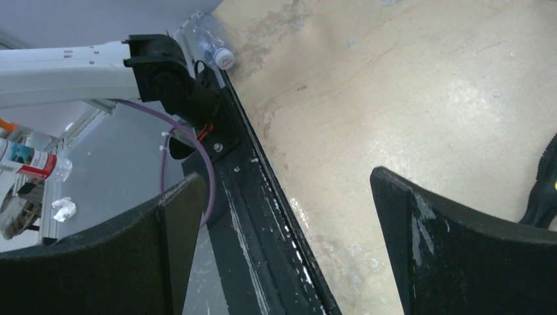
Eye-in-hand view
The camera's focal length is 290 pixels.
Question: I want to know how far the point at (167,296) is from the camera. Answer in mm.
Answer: 107

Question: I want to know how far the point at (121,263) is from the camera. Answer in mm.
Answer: 82

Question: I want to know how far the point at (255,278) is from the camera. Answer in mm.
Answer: 343

